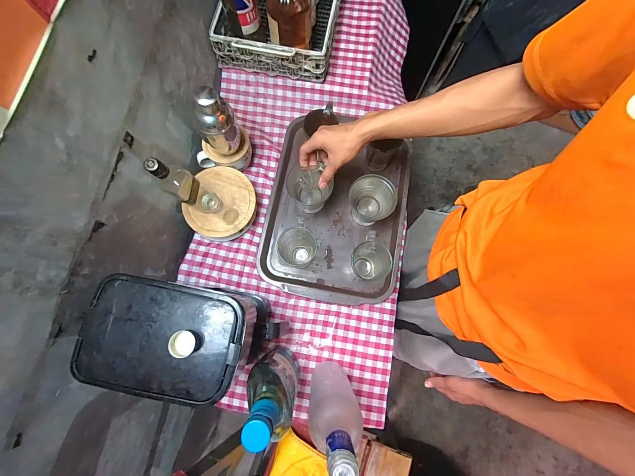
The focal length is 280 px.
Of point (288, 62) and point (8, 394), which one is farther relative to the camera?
point (288, 62)

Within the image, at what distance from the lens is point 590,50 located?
24.8 cm

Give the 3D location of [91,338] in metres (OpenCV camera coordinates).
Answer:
(-0.277, 0.123, 0.339)

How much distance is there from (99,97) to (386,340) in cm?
63.1

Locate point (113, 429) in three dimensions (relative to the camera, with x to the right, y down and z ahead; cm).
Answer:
(-37.5, 35.3, 51.0)

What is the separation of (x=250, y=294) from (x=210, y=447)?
84.1cm

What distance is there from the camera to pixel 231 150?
22.40 inches

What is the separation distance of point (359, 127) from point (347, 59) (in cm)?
33.6

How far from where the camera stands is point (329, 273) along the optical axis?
1.992ft

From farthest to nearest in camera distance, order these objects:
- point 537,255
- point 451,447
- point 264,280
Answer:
point 451,447 > point 264,280 > point 537,255

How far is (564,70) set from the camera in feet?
0.900

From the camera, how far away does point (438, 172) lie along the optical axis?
135.7 cm

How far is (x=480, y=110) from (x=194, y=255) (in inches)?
22.70

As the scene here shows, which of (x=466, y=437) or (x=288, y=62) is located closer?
(x=288, y=62)

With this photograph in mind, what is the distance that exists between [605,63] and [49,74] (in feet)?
1.832

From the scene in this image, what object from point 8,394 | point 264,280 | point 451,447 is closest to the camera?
point 8,394

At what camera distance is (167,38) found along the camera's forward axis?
485 mm

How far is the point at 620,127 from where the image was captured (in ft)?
0.701

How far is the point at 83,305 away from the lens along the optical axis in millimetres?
399

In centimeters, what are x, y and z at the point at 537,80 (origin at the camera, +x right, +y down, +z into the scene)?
(23.9, -17.2, 30.2)

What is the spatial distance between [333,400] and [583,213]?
343 mm

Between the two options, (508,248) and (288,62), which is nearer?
(508,248)

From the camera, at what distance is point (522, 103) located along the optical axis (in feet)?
1.142
